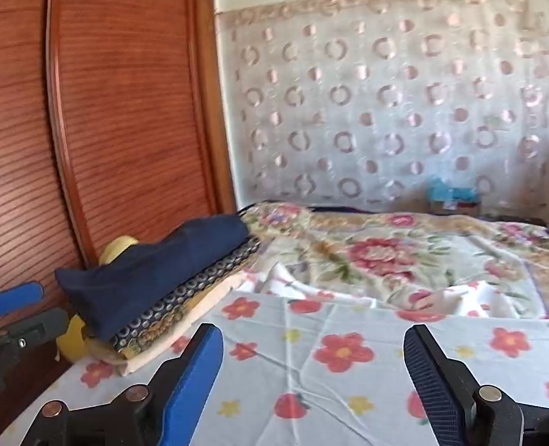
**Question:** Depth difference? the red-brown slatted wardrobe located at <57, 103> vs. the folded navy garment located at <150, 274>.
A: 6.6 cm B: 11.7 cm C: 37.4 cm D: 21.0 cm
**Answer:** C

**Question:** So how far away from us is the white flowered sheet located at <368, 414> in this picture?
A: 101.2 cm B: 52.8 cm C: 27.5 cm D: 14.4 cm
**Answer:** C

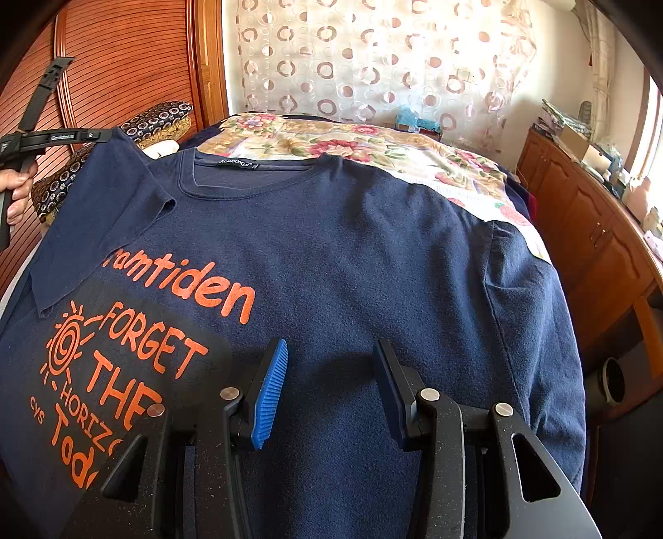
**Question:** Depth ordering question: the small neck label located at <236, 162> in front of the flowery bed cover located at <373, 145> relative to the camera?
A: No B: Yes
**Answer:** B

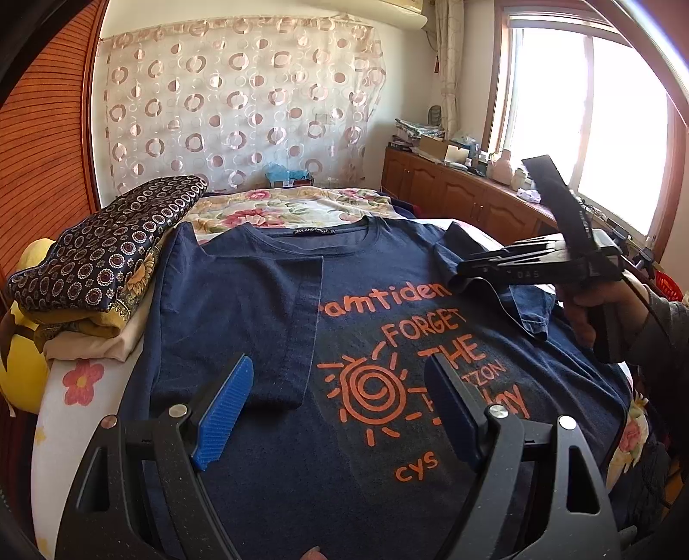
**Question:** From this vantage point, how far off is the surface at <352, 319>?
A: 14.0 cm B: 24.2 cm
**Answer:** B

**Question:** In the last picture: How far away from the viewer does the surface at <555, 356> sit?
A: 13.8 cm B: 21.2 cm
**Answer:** B

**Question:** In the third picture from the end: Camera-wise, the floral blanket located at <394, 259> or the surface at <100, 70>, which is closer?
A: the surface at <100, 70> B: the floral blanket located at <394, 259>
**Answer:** A

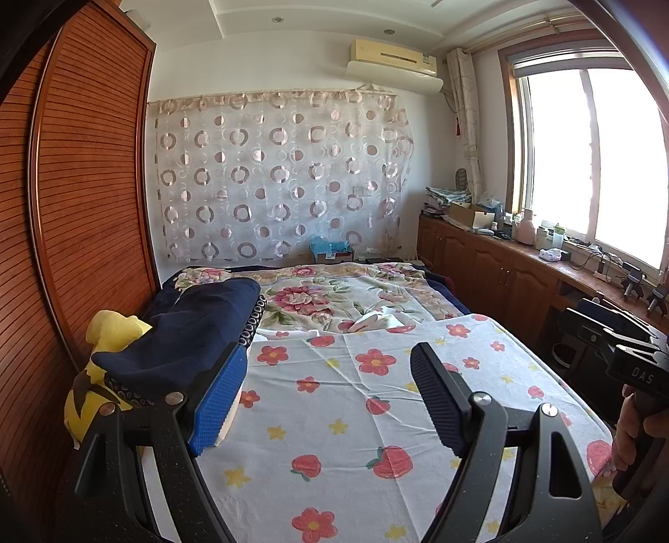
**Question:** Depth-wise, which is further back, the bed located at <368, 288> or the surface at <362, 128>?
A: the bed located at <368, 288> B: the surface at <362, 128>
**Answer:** B

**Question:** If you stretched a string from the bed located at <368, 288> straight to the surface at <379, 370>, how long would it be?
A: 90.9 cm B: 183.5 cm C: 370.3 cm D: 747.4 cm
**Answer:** A

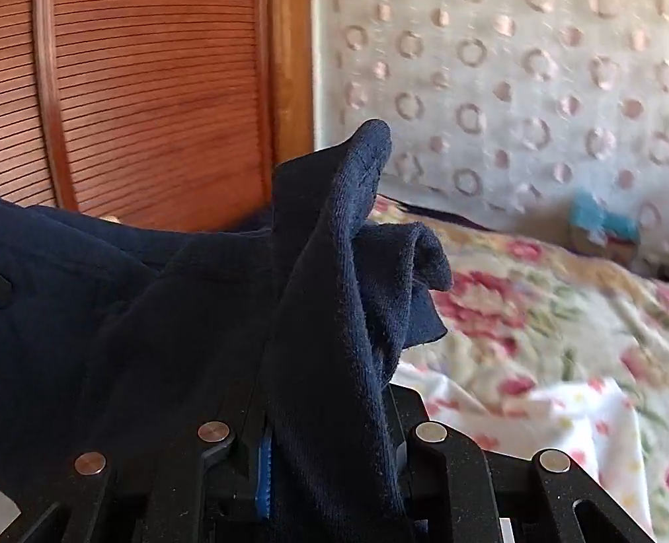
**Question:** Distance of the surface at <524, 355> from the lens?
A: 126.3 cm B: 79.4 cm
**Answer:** B

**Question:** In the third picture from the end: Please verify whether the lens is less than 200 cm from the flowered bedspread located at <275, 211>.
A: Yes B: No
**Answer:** A

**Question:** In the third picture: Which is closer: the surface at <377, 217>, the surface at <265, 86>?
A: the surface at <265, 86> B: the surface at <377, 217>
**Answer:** B

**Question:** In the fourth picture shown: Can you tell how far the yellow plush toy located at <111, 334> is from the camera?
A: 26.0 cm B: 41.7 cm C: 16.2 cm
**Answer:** B

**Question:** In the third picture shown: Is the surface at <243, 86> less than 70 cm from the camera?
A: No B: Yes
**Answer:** A

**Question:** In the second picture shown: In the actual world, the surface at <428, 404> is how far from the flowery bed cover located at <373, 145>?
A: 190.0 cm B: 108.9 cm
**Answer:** B

